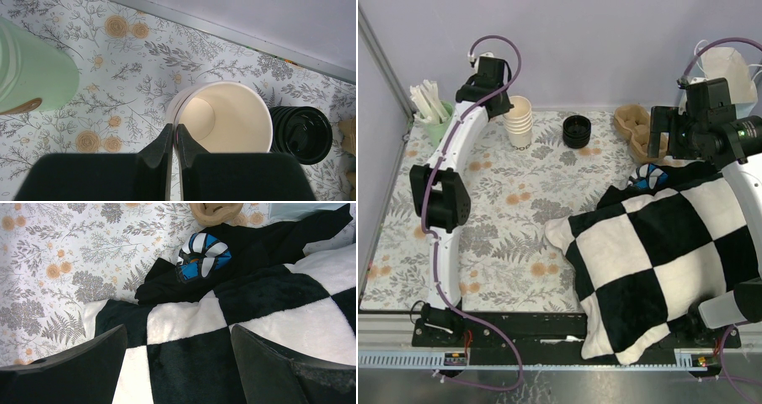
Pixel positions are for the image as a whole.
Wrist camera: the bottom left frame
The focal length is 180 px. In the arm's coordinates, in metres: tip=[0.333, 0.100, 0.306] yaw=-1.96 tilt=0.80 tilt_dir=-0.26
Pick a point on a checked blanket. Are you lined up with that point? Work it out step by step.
Checked blanket: pixel (252, 307)
Where the gripper would land if lowered vertically: (193, 307)
Offset right in the picture ≈ 0.093 m
Offset up in the picture ≈ 0.003 m
Picture right, in the arm's axes = (cos(yaw), sin(yaw)) = (cos(-1.96), sin(-1.96)) = (-0.379, -0.925)
Picture up, in the arm's axes = (-sin(yaw), cos(yaw)) = (0.925, -0.379)
Move = offset right × picture right + offset up × picture up = 0.093 × (-0.379, -0.925) + 0.003 × (0.925, -0.379) = (-0.032, -0.087) m
Target = tip + move = (0.333, 0.100) + (-0.032, -0.087) = (0.301, 0.013) m
Length of the move = √((-0.032)² + (-0.087)²) = 0.093 m
Lined up (within 0.02 m)? 0.093 ≥ 0.02, so no
